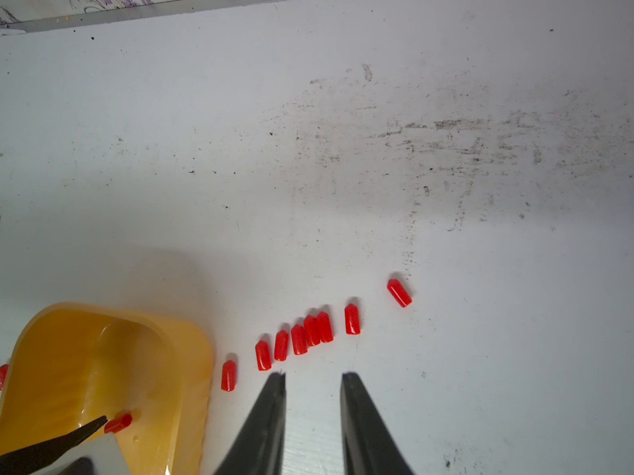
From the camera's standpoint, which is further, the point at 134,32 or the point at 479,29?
the point at 134,32

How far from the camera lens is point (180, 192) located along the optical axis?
28.3 centimetres

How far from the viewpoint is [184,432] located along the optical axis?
7.93 inches

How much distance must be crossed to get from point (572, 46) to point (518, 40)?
4.6cm

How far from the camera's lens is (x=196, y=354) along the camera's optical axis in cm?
22.4

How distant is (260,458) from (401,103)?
28.4 cm

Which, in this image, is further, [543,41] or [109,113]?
[109,113]

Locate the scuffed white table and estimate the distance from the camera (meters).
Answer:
[336, 165], 0.265 meters

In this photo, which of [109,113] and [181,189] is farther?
[109,113]

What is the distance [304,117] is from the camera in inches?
10.94

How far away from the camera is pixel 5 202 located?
31.5 cm

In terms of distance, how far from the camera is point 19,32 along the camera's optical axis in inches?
14.04

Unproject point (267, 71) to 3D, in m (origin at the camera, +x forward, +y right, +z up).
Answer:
(0.293, -0.056, 0.172)

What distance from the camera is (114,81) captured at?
0.32 metres

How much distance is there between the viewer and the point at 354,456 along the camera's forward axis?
0.232ft

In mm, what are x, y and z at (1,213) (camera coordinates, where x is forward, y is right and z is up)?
(313, -390, 28)

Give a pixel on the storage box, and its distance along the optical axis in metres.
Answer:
(61,349), 0.245 metres

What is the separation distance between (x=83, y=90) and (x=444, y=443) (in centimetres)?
52.7

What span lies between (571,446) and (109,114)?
1.767ft
